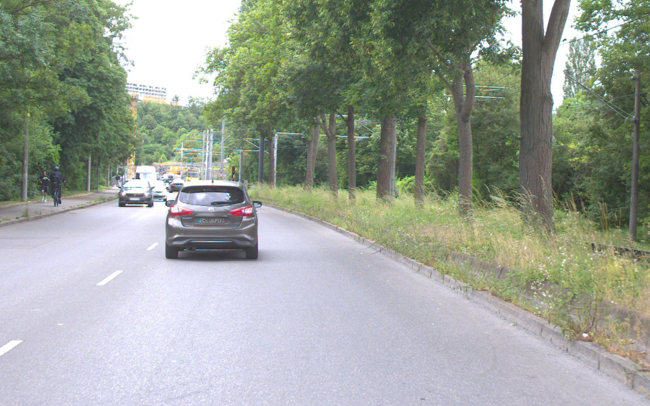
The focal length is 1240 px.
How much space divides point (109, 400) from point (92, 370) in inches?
57.5

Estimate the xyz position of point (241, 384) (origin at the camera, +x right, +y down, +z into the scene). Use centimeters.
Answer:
(-63, 135, 935)

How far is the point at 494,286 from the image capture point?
53.1 ft

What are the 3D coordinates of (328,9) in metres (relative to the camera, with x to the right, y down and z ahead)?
(0.06, -4.02, 26.04)

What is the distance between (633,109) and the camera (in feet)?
190

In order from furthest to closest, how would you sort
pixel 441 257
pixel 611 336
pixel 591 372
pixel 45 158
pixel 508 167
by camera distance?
pixel 508 167, pixel 45 158, pixel 441 257, pixel 611 336, pixel 591 372

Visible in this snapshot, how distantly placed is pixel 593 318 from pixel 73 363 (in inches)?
181

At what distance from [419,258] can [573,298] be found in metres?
11.6

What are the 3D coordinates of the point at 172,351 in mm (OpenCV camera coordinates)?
(-1341, 1305, 10965)

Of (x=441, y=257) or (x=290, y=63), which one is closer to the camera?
(x=441, y=257)

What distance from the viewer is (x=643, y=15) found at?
55933mm

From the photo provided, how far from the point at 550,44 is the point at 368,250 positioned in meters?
5.98

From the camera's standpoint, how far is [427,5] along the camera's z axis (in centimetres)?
2287

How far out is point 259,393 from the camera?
28.9 feet

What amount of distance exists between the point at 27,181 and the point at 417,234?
124 ft

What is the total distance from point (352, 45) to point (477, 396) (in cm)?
1673

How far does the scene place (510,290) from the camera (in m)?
15.1

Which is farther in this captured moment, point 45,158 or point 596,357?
point 45,158

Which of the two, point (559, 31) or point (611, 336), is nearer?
point (611, 336)

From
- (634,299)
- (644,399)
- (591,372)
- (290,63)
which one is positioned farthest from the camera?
(290,63)

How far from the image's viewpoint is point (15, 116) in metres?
47.6

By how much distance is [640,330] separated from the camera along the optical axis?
10.7 metres

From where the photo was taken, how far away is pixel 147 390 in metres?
8.94
